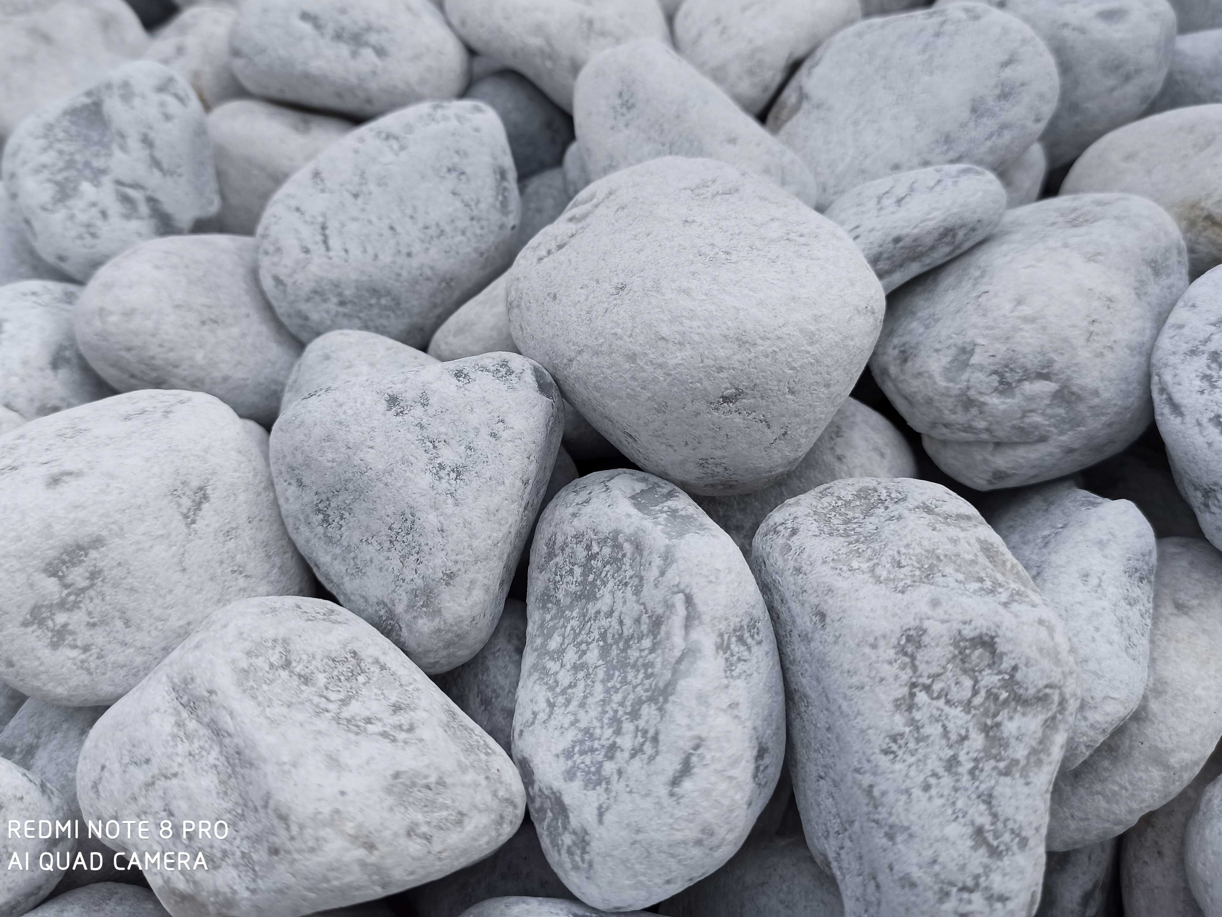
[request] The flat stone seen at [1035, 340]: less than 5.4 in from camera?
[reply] no
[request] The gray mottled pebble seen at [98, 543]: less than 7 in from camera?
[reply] no
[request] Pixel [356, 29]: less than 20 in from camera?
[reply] yes
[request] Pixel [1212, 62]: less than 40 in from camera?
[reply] yes
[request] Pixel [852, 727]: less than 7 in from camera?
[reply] no
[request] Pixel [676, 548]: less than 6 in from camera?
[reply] no
